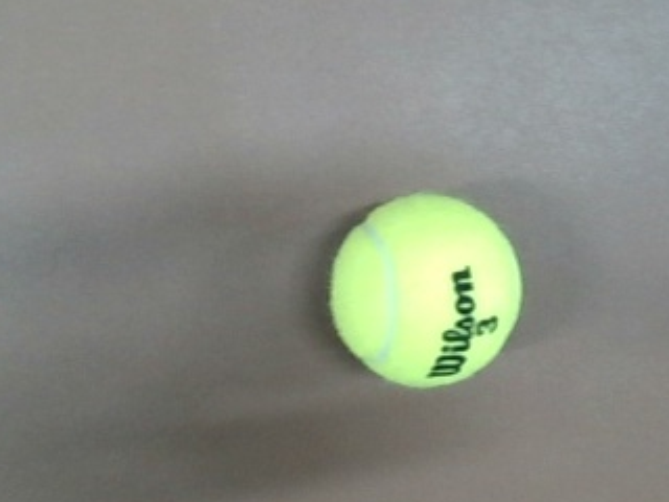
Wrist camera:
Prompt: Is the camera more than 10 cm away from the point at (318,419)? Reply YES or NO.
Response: YES

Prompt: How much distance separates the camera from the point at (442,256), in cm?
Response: Somewhere near 26.5 cm.

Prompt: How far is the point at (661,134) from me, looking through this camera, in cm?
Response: It's 31.1 cm away.

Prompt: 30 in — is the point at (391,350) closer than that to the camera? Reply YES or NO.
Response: YES

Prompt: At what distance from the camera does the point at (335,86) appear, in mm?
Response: 319 mm, roughly.

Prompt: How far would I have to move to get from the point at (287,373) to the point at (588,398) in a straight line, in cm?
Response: 12.5 cm

